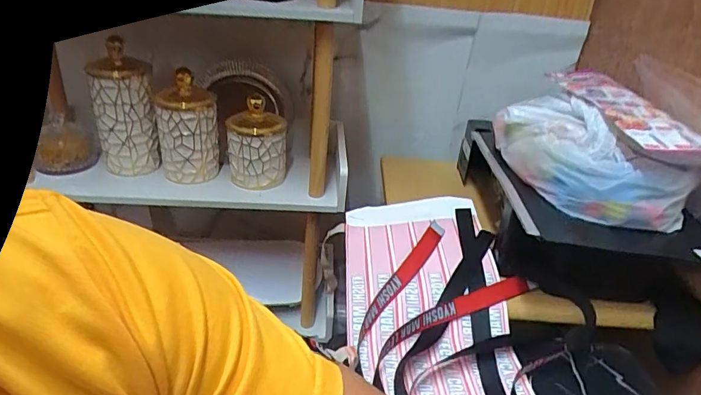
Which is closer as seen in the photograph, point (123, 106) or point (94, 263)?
point (94, 263)

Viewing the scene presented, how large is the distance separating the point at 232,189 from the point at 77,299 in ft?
2.32

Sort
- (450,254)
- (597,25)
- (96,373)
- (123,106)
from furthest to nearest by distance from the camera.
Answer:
(597,25), (123,106), (450,254), (96,373)

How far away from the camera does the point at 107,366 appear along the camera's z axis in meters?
0.20

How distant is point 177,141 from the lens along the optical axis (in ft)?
2.79

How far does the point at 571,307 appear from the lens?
0.63 m

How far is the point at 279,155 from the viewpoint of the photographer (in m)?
0.88

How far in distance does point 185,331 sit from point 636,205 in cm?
54.5

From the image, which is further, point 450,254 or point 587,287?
point 450,254

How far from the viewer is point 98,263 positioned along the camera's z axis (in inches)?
8.27

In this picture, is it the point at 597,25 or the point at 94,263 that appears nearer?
the point at 94,263

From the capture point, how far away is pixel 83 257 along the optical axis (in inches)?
8.13

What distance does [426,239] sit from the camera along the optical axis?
710mm

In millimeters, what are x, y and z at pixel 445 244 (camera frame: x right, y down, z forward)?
(141, 70, 701)

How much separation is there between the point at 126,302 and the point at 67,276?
26 millimetres

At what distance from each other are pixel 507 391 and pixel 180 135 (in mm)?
664

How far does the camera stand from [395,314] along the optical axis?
1.993ft

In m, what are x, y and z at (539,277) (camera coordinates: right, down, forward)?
(0.253, 0.107, 0.636)

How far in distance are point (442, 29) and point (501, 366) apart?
3.054 ft

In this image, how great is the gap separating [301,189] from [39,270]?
27.58 inches

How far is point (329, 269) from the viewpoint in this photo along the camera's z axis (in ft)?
2.60

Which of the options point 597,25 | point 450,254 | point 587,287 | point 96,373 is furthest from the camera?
point 597,25

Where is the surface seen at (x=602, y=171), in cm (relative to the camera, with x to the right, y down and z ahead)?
(30.8, -3.1, 58.1)
